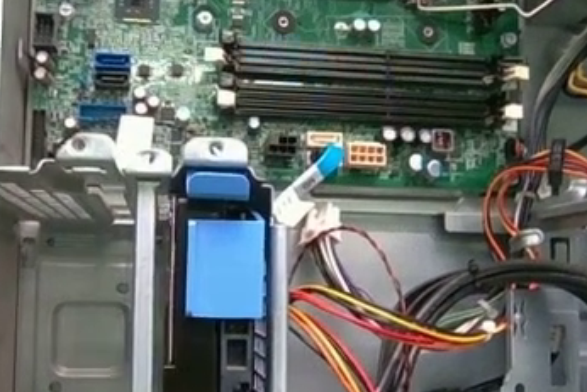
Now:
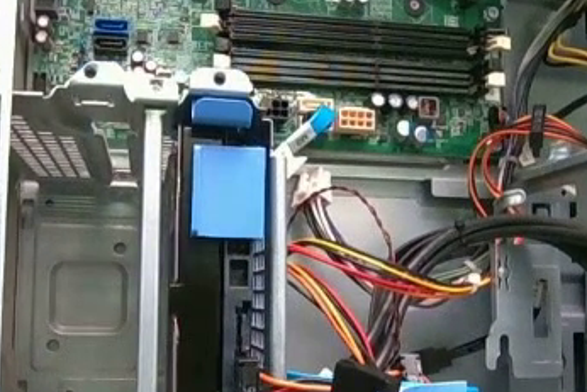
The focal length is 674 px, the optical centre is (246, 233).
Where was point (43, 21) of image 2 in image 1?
[42, 57]
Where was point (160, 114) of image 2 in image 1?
[153, 186]
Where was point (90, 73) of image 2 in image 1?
[79, 146]
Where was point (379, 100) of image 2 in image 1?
[390, 134]
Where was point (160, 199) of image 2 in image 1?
[154, 272]
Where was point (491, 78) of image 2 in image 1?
[508, 111]
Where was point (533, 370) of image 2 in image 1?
out of view
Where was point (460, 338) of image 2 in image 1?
[474, 378]
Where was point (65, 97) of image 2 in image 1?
[54, 168]
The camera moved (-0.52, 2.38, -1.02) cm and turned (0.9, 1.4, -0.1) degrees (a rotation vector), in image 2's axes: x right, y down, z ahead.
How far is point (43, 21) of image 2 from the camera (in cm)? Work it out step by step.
In image 1: (42, 57)
Lens distortion: small
Corrected for the turn = (42, 57) rotated by (-0.9, -1.4, 0.1) degrees = (25, 67)
Shift in y = 67 - 21 = 46 px
Pixels from centre = 67 - 233 = -166 px
Depth = (focal length · move down - pixels from centre · move ahead) / shift = (674 · 2.38 - (-166) · (-1.02)) / 46 = (1604.12 - 169.32) / 46 = 1434.8 / 46 = 31.2 cm
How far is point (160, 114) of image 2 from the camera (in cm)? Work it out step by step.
In image 1: (153, 186)
Lens distortion: small
Corrected for the turn = (153, 186) rotated by (-0.9, -1.4, 0.1) degrees = (136, 196)
Shift in y = 196 - 114 = 82 px
Pixels from centre = 196 - 233 = -37 px
Depth = (focal length · move down - pixels from centre · move ahead) / shift = (674 · 2.38 - (-37) · (-1.02)) / 82 = (1604.12 - 37.74) / 82 = 1566.38 / 82 = 19.1 cm
